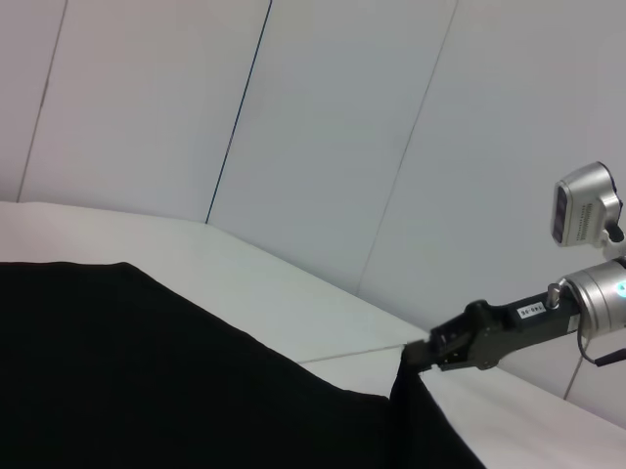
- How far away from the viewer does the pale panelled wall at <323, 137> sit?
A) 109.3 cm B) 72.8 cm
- A
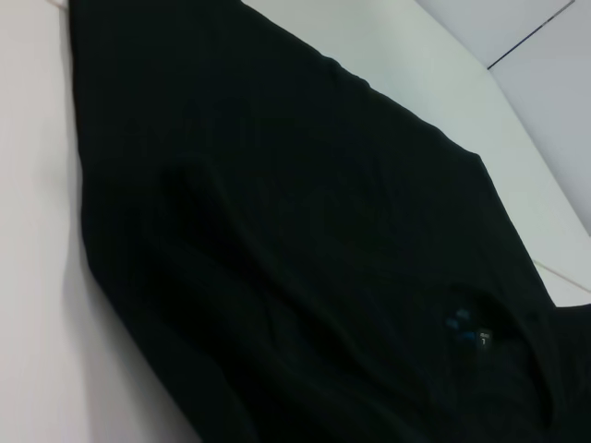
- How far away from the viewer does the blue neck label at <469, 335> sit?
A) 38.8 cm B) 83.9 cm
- A
